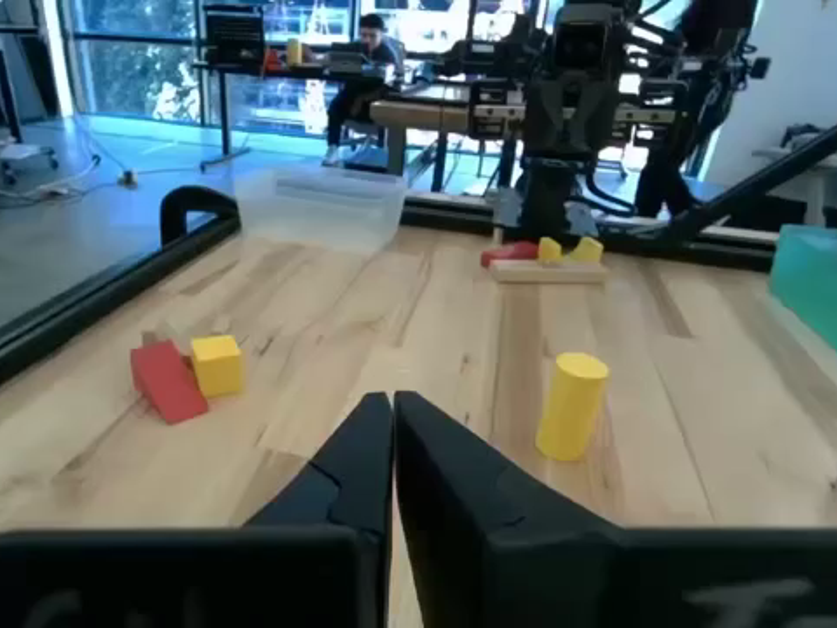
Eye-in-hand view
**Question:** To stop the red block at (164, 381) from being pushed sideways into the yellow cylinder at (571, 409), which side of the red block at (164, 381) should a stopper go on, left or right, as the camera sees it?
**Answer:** right

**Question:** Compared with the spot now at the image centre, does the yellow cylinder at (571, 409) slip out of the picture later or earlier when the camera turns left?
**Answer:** earlier

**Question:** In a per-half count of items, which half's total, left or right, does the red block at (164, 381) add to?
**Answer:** left

